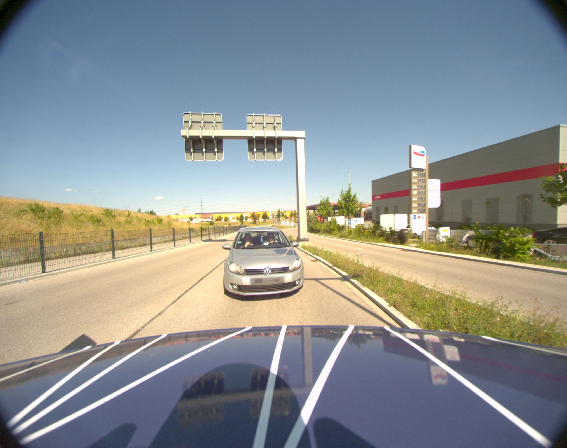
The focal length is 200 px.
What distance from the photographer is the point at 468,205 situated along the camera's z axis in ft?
76.3

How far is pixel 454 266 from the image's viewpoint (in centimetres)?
728

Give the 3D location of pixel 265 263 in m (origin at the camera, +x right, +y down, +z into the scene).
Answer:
(-0.40, 0.77, 4.14)

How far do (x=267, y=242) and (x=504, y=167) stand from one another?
87.7 feet

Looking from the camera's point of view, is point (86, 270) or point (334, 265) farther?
point (86, 270)

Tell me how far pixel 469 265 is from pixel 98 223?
30.0m

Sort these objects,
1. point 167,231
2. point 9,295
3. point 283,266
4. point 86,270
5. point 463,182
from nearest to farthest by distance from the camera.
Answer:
point 283,266
point 9,295
point 86,270
point 463,182
point 167,231

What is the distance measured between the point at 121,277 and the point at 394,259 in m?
10.5

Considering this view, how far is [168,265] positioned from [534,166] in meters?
29.6

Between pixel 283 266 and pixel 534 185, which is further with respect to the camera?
pixel 534 185

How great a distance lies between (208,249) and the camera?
13.7 metres

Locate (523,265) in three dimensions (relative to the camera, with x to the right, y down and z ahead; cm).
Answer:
(892, 148, 743)

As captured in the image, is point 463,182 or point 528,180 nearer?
point 528,180

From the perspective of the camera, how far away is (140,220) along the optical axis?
30.1 m

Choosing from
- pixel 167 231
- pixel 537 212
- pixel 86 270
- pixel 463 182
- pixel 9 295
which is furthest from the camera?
pixel 167 231

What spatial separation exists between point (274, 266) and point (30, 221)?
22422 mm

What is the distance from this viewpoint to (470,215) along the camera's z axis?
75.5ft

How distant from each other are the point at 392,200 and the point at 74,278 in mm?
39513

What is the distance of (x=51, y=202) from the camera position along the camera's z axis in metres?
23.5

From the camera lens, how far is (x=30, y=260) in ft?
31.4

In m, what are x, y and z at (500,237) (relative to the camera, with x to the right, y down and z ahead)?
(10.17, 0.52, 9.38)

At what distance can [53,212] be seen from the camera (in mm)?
18181

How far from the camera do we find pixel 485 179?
21.5m
